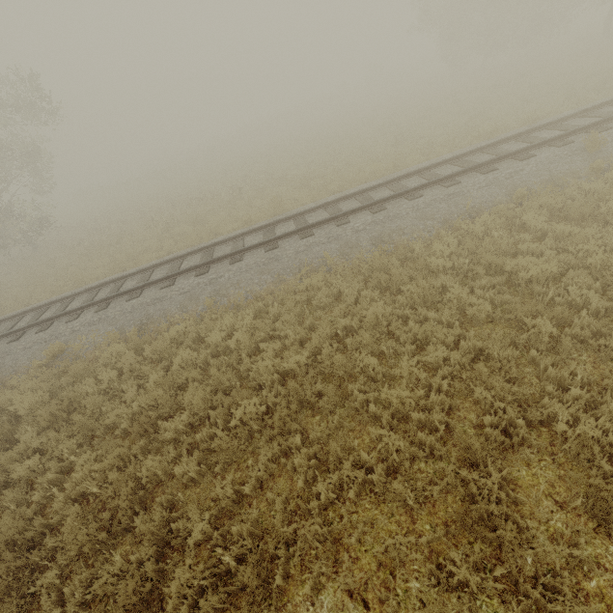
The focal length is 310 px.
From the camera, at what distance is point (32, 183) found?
87.5 ft

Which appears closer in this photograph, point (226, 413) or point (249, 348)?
point (226, 413)

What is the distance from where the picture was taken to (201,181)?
89.7 feet

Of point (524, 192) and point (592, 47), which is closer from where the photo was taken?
point (524, 192)

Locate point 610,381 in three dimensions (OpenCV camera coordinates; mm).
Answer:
(3940, 974, 4011)

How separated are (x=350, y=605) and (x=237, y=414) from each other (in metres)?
2.90

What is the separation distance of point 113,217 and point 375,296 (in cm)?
2673

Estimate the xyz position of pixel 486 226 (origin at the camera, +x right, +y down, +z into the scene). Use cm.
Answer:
(468, -210, 807)

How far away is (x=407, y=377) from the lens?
5.17 meters

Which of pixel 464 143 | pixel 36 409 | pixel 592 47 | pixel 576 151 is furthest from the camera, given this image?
pixel 592 47

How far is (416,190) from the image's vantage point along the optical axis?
1015 cm

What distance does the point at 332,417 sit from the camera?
210 inches

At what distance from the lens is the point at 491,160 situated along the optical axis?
999cm

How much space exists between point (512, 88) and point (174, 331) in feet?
81.9

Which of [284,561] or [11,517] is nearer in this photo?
[284,561]

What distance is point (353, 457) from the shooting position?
4.55m

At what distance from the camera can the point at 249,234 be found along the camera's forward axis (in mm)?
11632

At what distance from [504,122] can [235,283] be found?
47.6 ft

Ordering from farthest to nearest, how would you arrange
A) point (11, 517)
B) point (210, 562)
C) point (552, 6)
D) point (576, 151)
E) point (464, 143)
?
point (552, 6) → point (464, 143) → point (576, 151) → point (11, 517) → point (210, 562)

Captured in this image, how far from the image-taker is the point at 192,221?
659 inches

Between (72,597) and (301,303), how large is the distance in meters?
6.51

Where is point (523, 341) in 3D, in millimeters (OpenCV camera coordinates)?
(3629, 578, 5171)
